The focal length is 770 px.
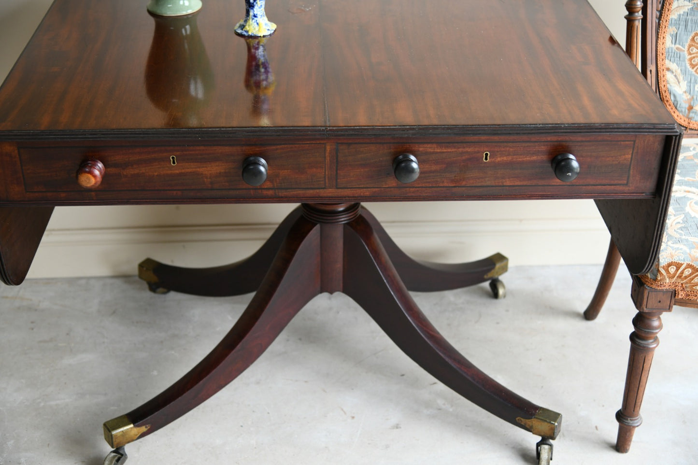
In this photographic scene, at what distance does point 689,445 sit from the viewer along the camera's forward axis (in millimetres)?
1699

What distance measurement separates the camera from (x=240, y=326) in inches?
65.8

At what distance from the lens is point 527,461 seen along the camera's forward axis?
167 cm

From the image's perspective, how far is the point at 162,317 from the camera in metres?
2.04

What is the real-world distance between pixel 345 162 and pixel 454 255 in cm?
102

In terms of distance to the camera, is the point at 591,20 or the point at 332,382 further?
the point at 332,382

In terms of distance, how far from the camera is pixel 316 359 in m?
1.92

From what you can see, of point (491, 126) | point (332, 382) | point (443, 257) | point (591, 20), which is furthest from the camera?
point (443, 257)

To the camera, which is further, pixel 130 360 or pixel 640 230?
pixel 130 360

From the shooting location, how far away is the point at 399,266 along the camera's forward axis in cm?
201

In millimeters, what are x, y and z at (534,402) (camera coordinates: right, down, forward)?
(433, 398, 1805)

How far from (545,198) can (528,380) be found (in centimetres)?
68

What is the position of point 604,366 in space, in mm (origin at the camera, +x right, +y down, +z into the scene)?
(631, 331, 1906)

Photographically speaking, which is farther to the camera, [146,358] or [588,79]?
[146,358]

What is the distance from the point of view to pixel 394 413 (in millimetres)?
1768

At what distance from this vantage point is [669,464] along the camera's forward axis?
65.3 inches

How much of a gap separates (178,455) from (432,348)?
592mm

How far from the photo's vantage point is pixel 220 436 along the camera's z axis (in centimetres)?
170

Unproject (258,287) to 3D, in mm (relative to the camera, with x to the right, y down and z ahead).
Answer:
(-236, 142, 2010)

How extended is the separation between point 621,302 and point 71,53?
154 centimetres

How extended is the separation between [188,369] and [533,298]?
947mm

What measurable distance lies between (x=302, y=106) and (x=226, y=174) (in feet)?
0.55

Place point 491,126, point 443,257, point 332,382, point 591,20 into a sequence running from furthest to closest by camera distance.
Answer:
1. point 443,257
2. point 332,382
3. point 591,20
4. point 491,126
